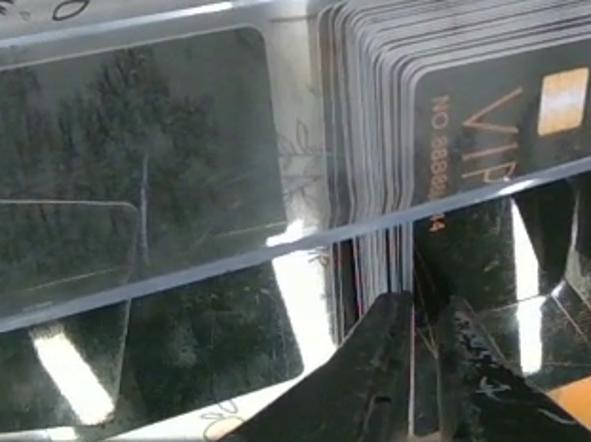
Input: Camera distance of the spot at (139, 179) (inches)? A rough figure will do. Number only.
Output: 6
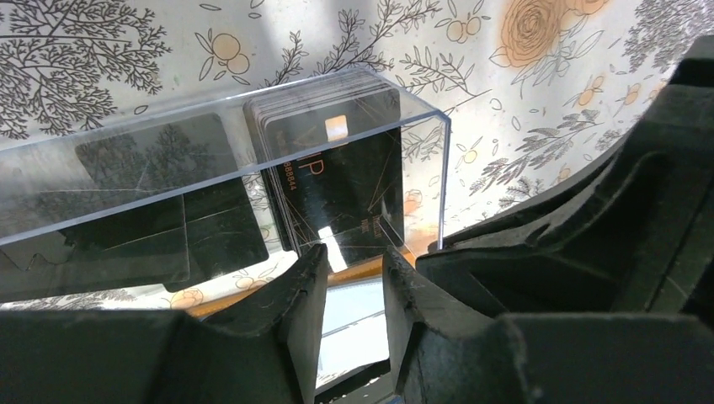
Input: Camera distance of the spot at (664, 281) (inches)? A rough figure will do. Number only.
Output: 3
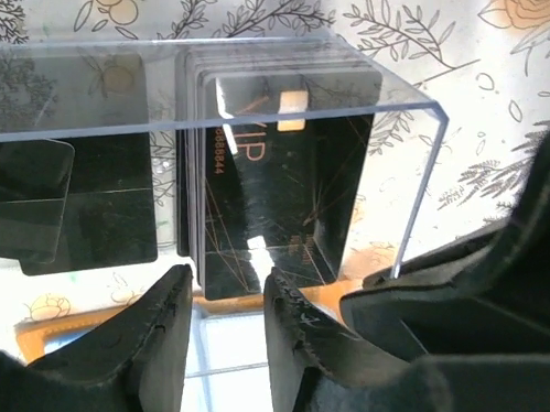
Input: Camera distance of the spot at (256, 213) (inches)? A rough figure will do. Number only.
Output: 6
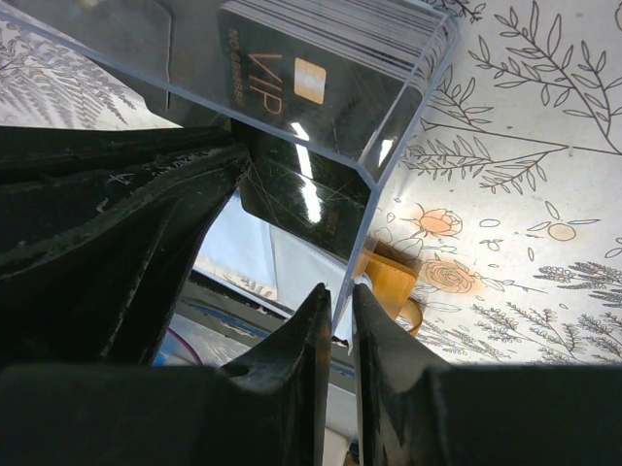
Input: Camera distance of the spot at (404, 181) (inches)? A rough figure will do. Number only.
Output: 6
